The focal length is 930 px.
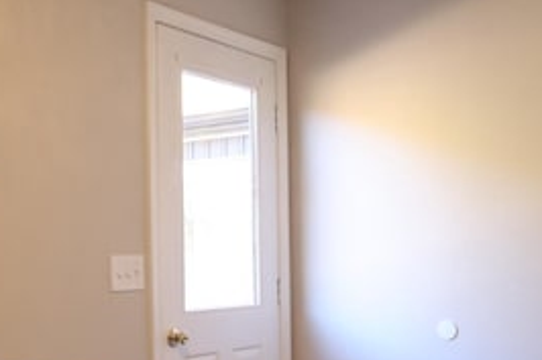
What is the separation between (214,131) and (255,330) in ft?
2.80

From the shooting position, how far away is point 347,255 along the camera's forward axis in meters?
4.04

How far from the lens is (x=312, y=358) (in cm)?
408

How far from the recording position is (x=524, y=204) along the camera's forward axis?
12.0 ft

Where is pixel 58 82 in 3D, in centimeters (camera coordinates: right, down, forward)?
(-68, -31, 301)

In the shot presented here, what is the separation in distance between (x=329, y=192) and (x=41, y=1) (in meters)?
1.61

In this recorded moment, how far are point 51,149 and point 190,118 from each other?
80 centimetres

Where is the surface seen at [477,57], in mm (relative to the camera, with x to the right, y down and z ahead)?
(826, -483, 3800)

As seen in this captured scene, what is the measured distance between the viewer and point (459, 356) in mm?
3732

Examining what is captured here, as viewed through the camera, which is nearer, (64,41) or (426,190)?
(64,41)

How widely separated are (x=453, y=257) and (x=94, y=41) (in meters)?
1.65

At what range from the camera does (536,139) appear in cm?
365

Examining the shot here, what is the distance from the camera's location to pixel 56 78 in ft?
9.85

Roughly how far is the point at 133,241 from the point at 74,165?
366 millimetres

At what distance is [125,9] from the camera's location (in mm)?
3305

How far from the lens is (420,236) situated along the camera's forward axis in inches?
152

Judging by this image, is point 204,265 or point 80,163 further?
point 204,265

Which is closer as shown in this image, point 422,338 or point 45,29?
point 45,29

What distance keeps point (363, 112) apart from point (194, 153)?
31.9 inches

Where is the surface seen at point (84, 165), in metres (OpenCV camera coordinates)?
(-0.61, -0.04, 3.07)

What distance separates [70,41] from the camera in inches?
121
